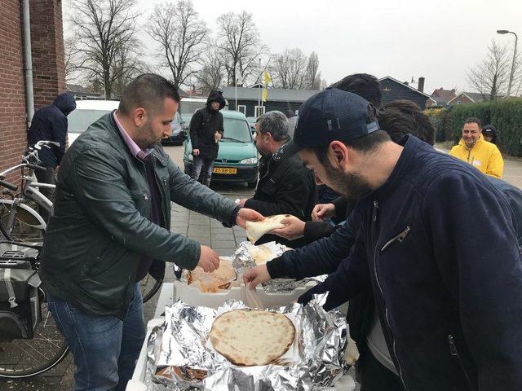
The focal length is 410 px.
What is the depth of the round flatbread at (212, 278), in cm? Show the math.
Endpoints: (188, 284), (232, 264)
True size ≈ 25.9 cm
Apparent size = √((232 - 188)² + (284 - 264)²) = 48 px
Distance = focal length · true size / apparent size = 410 · 25.9 / 48 = 221.2 cm
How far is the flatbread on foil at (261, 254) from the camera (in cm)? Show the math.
Endpoints: (249, 254), (275, 254)
True size ≈ 15.3 cm
Apparent size = 275 - 249 = 26 px
Distance = focal length · true size / apparent size = 410 · 15.3 / 26 = 241.3 cm
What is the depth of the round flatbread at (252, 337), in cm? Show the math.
Endpoints: (208, 336), (295, 336)
True size ≈ 34.9 cm
Apparent size = 295 - 208 = 87 px
Distance = focal length · true size / apparent size = 410 · 34.9 / 87 = 164.5 cm
